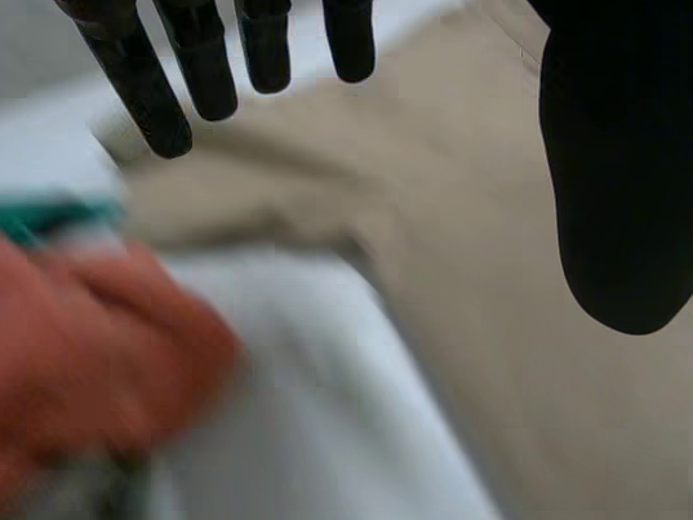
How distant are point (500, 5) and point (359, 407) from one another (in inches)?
22.38

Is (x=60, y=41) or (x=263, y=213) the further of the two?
(x=60, y=41)

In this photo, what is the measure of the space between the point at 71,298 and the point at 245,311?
10.4cm

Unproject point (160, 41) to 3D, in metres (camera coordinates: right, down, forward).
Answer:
(-0.260, -0.306, 0.704)

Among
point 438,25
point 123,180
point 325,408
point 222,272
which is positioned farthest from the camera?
point 438,25

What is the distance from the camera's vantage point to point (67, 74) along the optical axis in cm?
67.6

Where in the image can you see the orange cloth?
(62, 360)

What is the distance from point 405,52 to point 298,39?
162mm

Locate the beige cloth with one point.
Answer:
(525, 321)

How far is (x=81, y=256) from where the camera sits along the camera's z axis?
9.36 inches

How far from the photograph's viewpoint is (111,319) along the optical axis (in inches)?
8.92

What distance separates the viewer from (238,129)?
0.443m

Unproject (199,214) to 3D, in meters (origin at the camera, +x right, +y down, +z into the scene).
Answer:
(-0.107, -0.033, 0.370)

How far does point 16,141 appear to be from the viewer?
545mm

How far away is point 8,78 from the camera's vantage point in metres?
0.647

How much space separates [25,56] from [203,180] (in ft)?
1.405

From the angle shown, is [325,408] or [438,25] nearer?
[325,408]

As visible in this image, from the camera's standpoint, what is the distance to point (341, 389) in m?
0.269

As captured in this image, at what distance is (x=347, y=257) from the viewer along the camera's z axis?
33.0 cm
